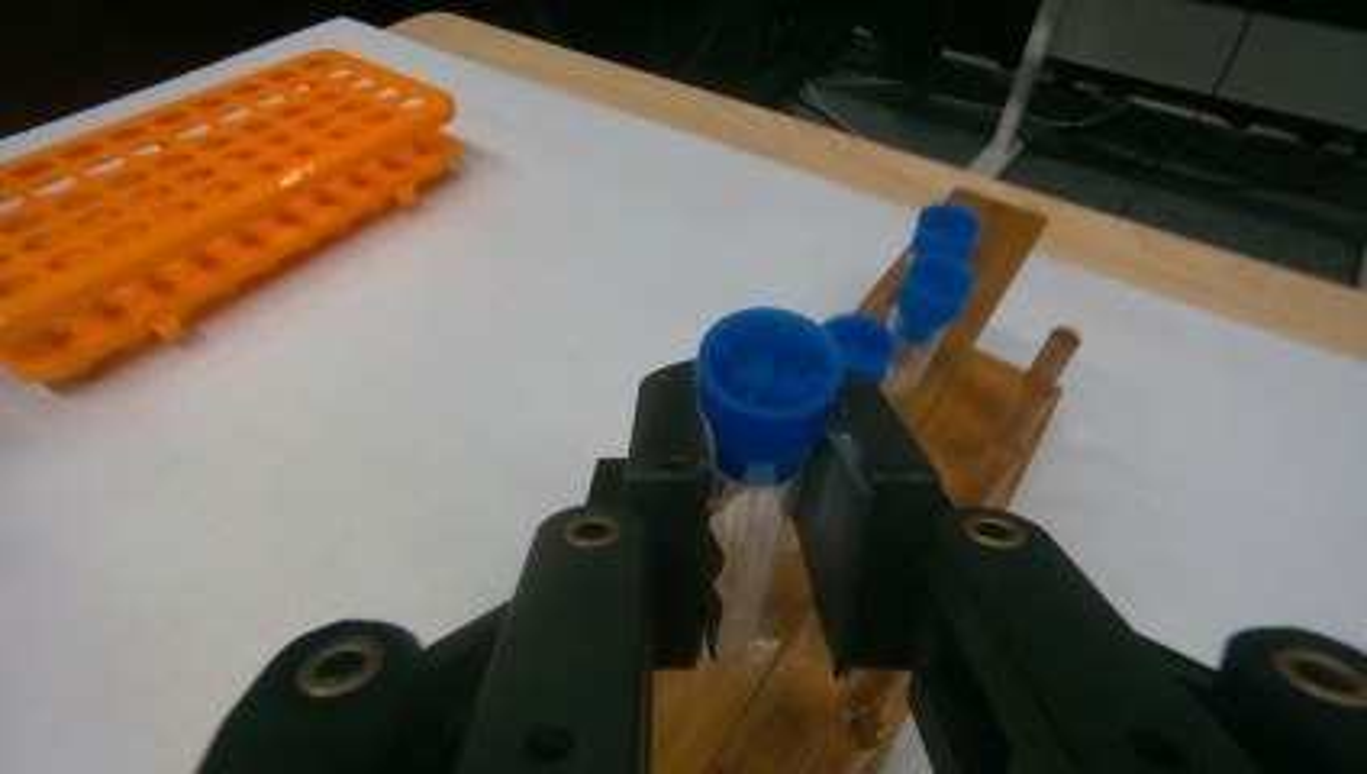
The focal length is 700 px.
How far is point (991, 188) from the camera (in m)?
0.46
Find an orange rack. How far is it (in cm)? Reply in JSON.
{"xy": [162, 208], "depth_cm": 31.9}
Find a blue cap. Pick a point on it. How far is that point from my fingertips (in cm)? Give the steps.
Where the fingertips would meet: pixel (737, 427), depth ≈ 11.2 cm
Blue cap: pixel (862, 333), depth ≈ 15.0 cm
Ahead = object depth - fingertip depth = 15.0 - 11.2 = 3.8 cm
Right of the fingertips ≈ 3.0 cm
Down from the fingertips ≈ -1.8 cm
Distance = √(ahead² + right² + down²) = √(3.8² + 3.0² + (-1.8)²) = 5.2 cm
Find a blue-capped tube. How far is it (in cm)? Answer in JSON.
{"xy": [772, 366], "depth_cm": 8.9}
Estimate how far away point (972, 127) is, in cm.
175.8
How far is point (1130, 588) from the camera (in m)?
0.24
